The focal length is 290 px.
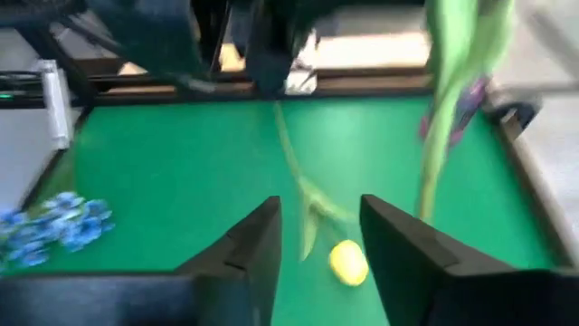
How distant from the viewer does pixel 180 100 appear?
567 millimetres

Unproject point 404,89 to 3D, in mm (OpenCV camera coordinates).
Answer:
(208, -126, 520)

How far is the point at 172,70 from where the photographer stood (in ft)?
0.378

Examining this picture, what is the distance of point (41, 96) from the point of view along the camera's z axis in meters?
0.625

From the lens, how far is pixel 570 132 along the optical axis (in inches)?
55.61

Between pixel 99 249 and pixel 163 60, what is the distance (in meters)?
0.407

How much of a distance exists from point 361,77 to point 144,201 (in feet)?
1.412

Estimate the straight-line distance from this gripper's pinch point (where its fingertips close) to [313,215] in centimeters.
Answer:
30.7

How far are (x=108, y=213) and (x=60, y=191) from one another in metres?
0.134

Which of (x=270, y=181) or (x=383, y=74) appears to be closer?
(x=270, y=181)

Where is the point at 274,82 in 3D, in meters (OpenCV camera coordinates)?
(-0.009, -0.052, 0.196)

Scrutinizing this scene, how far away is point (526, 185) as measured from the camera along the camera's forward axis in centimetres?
39.7

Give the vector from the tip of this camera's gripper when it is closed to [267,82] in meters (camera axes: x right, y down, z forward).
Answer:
(-0.024, -0.070, 0.088)

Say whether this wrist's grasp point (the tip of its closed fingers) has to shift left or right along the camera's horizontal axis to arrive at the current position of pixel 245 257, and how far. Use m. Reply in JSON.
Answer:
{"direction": "left", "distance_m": 0.019}

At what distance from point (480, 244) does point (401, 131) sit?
200 mm

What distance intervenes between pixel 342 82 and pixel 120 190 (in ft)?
1.380

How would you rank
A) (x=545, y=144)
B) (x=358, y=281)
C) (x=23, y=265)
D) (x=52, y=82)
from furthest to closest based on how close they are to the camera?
(x=545, y=144) → (x=52, y=82) → (x=23, y=265) → (x=358, y=281)

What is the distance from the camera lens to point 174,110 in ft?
1.851

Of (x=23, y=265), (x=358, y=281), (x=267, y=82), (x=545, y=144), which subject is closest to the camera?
(x=267, y=82)

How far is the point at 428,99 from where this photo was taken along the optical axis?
51.9cm

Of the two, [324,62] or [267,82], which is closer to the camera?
[267,82]

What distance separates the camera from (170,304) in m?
0.036

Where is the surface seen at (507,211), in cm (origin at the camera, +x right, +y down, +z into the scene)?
(29.1, 6.7, 38.4)

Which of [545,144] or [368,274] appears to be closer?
[368,274]

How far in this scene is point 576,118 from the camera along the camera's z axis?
1459 millimetres

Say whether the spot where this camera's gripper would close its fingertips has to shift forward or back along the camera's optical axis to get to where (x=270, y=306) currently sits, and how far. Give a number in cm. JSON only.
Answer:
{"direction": "back", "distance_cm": 2.5}

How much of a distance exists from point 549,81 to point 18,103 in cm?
229.1
